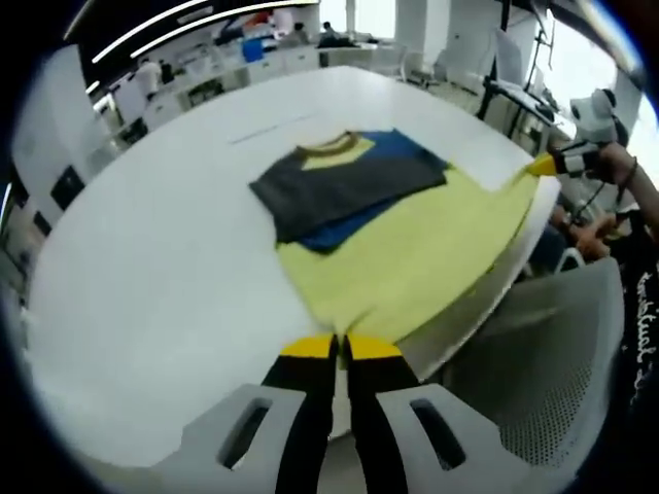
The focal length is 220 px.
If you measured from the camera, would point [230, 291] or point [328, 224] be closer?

point [230, 291]

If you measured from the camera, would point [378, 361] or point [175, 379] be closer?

point [378, 361]

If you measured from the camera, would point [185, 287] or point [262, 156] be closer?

point [185, 287]

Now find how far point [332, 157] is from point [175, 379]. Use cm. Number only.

42.3

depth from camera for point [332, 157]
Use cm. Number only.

37.6

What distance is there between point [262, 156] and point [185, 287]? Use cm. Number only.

28.7

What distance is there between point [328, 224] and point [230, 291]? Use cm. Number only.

15.5

